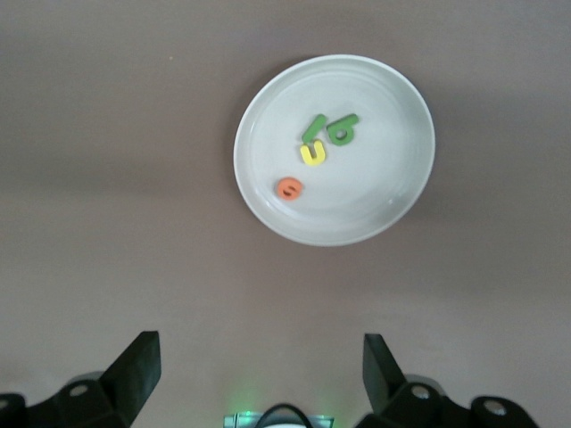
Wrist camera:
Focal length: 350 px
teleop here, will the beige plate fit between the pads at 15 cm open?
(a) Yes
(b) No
b
